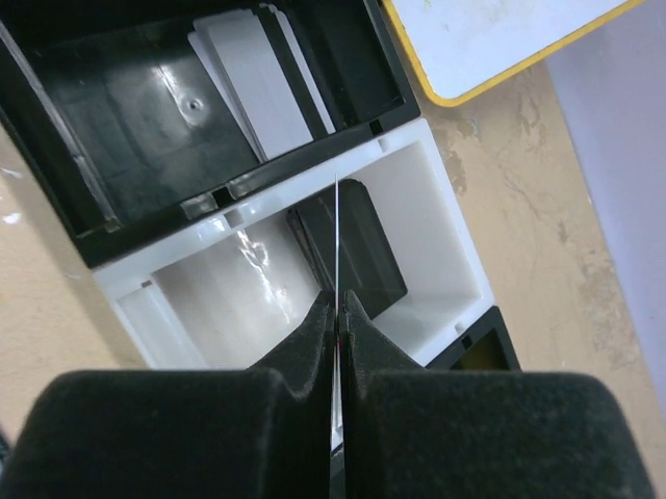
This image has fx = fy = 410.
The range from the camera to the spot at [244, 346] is 10 in.
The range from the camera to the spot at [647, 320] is 20 in.
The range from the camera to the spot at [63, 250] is 8 in.
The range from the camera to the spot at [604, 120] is 17 in.
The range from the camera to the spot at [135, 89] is 9 in.
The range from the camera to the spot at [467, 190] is 14 in.
